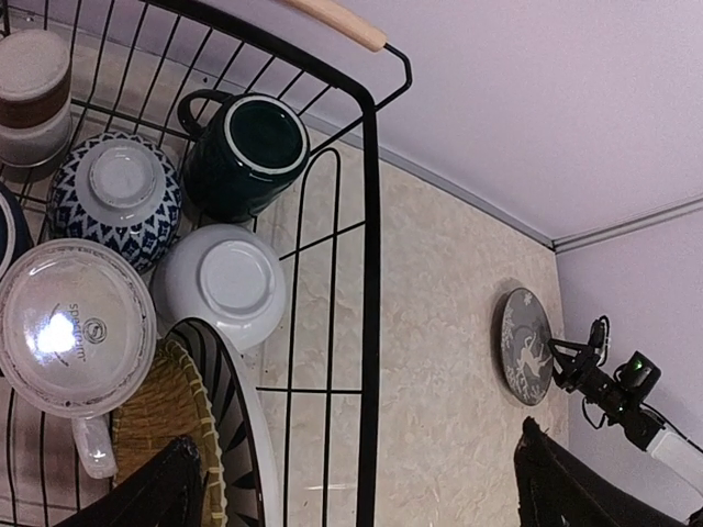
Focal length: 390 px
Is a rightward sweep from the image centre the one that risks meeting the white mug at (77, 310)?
no

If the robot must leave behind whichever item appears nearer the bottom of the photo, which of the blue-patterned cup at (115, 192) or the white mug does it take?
the blue-patterned cup

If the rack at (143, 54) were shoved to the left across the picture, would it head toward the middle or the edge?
the edge

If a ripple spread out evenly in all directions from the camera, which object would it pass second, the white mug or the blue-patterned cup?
the blue-patterned cup

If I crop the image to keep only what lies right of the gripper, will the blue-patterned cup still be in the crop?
no

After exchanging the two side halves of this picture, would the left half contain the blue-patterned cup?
no

